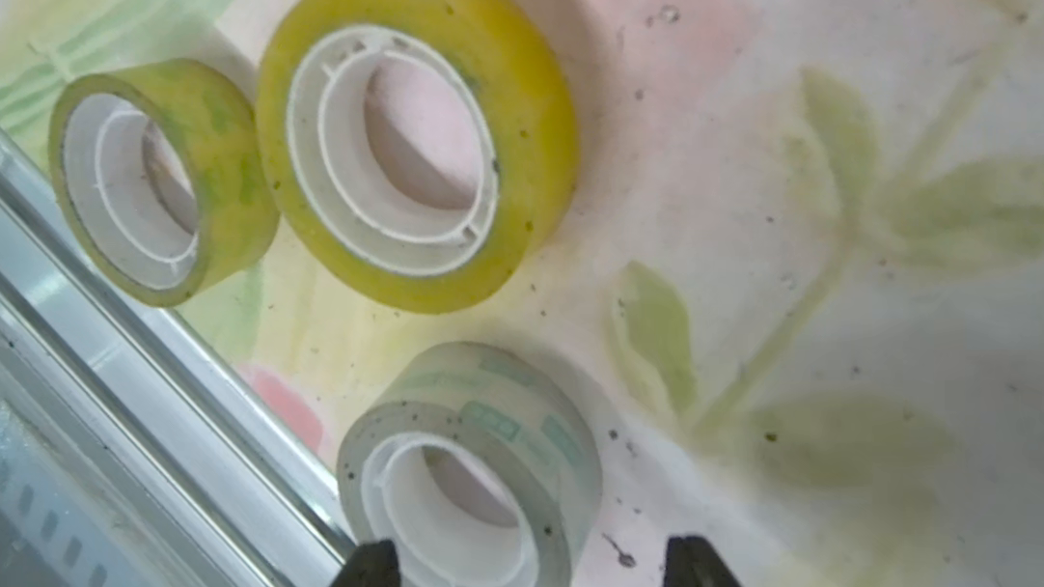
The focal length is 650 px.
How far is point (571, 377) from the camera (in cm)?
11.7
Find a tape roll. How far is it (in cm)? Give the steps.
Position in the image: (504, 441)
Endpoints: (380, 399), (571, 574)
Span in the image = sqrt((571 - 380)**2 + (574 - 399)**2) = 259 px
Real span ~ 4.1 cm
Depth = focal length * real span / span in the image = 650 * 4.1 / 259 = 10.3 cm
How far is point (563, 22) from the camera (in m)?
0.10
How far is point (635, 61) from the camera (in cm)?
9.5
